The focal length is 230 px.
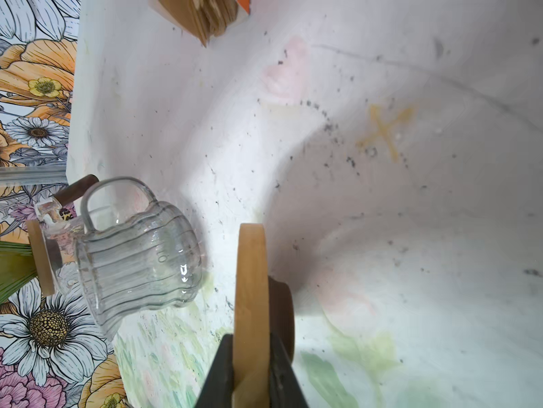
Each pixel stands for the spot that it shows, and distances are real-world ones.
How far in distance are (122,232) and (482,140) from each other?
0.750 ft

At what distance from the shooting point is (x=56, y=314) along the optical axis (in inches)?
24.09

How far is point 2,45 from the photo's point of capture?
0.387 metres

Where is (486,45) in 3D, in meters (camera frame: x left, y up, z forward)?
(-0.075, 0.052, 0.091)

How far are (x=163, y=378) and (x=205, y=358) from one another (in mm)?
192

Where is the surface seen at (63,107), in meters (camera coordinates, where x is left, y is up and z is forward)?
(0.536, 0.232, 0.551)

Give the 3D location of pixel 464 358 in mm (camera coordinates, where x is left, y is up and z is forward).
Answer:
(-84, -63, 105)

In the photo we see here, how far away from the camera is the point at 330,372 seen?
150 millimetres

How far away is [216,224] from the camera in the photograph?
206 mm

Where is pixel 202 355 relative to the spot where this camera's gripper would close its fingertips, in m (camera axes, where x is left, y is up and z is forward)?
(0.074, -0.117, 0.171)

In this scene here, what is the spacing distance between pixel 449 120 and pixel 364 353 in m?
0.118

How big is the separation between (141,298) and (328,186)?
171 mm

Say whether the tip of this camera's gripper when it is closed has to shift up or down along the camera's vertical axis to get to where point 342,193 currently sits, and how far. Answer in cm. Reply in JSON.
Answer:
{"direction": "up", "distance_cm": 6.0}

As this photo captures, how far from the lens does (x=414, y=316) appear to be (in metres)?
0.115

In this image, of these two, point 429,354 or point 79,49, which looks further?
point 79,49

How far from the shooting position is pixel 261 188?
16.6 centimetres

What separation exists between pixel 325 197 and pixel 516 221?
7.3 cm

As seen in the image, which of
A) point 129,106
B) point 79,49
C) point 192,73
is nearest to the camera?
point 192,73

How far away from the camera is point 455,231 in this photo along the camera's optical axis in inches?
4.02

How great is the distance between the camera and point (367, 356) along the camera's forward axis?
133mm

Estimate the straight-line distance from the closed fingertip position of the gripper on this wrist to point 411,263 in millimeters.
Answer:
84

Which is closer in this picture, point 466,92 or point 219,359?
point 219,359

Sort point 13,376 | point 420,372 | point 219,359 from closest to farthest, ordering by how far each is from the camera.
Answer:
1. point 219,359
2. point 420,372
3. point 13,376

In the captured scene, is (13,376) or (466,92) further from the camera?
(13,376)

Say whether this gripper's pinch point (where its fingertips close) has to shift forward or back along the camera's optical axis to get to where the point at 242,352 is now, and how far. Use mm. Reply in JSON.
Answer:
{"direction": "back", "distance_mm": 19}

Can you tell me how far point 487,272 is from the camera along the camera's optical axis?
3.83 inches
